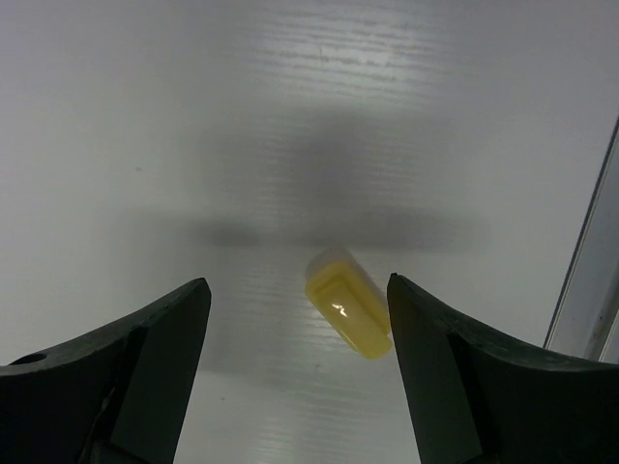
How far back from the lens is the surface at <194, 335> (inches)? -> 5.1
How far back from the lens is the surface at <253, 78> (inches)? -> 6.1
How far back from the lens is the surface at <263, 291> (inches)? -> 7.2
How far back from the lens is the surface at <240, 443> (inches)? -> 8.5
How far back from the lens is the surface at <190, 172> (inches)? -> 6.6
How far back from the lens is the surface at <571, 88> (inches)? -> 5.9
